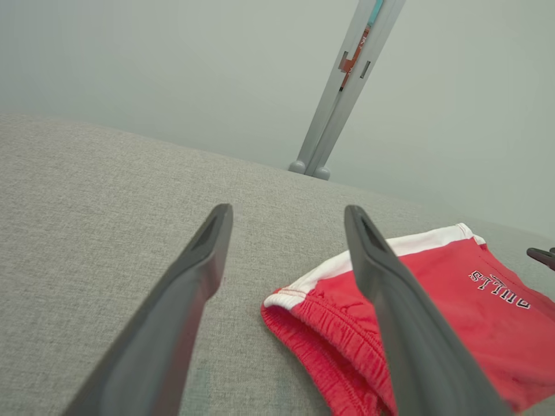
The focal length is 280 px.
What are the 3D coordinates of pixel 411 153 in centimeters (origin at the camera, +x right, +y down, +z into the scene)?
(33.5, -13.7, 69.6)

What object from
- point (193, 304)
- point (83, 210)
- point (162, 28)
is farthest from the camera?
point (162, 28)

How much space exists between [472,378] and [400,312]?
1.8 cm

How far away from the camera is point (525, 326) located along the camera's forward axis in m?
0.232

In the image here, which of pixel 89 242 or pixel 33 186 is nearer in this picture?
pixel 89 242

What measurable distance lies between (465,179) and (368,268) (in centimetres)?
82.8

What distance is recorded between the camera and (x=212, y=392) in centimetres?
16.0

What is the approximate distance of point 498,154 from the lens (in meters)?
0.701

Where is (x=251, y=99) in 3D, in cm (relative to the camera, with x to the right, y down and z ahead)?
(-5.6, -23.6, 60.2)

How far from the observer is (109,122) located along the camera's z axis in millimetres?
623

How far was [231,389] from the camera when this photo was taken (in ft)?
0.539

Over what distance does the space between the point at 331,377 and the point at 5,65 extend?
793mm

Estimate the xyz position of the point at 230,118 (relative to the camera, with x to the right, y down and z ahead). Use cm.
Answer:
(-10.4, -20.1, 62.8)

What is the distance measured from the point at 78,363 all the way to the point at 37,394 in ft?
0.069

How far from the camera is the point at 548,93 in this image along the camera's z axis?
604 millimetres

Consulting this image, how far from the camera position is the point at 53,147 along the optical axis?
28.1 centimetres

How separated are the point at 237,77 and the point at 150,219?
43.5 cm

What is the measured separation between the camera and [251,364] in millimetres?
177

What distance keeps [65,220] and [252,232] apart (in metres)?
0.149

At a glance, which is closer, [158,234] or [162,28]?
[158,234]

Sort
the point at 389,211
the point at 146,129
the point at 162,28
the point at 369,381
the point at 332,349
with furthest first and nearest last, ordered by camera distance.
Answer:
1. the point at 146,129
2. the point at 162,28
3. the point at 389,211
4. the point at 332,349
5. the point at 369,381

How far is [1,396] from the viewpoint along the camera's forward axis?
13.1 cm

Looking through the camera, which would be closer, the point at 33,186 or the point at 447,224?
the point at 33,186
